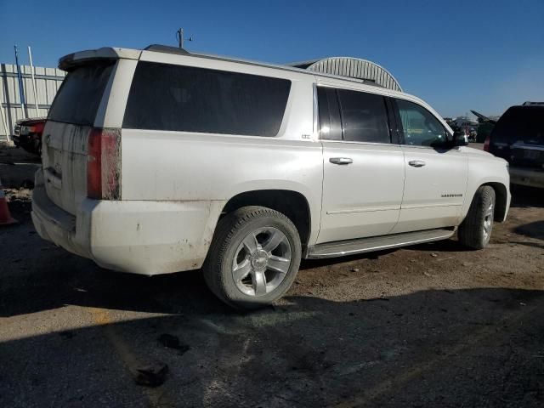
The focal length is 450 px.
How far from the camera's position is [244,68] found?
12.0 ft

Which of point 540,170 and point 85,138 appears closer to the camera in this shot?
point 85,138

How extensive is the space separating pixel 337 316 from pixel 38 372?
85.7 inches

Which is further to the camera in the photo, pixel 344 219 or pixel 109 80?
pixel 344 219

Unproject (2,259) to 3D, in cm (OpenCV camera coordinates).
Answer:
(-285, 59, 477)

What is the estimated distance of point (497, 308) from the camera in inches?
158

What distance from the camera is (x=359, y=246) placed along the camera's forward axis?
4.40 meters

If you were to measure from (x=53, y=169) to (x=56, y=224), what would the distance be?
590mm

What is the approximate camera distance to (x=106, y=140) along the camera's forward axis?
9.62ft

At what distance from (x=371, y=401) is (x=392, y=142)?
2810mm

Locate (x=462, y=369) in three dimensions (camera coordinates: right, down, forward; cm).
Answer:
(124, 108, 294)

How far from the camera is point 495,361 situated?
120 inches

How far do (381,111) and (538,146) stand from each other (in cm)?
567

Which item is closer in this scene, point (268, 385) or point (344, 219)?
point (268, 385)

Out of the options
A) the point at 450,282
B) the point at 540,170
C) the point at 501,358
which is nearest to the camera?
the point at 501,358

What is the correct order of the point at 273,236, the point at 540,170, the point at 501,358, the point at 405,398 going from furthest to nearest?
the point at 540,170, the point at 273,236, the point at 501,358, the point at 405,398

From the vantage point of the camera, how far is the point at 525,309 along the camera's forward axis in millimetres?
4004

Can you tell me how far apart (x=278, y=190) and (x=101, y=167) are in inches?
56.2

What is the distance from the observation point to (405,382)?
2.77 m

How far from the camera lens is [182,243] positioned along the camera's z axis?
3.25 meters

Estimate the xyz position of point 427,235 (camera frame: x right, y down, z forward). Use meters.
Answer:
(1.77, 0.36, 5.13)

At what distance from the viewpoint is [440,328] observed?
11.7 ft

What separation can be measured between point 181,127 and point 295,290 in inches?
75.4
